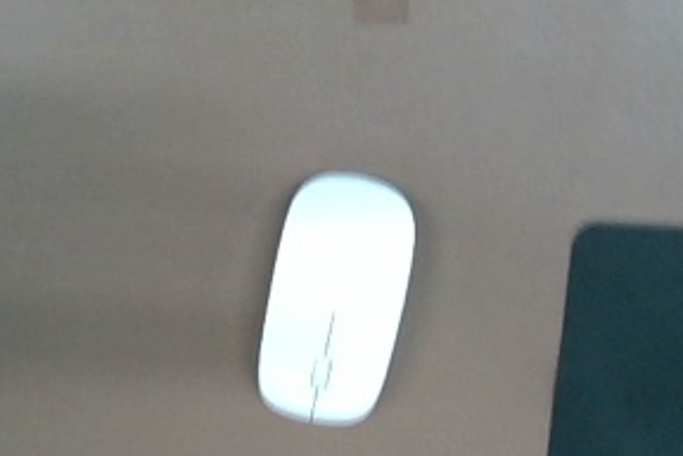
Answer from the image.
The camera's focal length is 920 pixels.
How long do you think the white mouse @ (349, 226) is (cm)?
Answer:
11.5
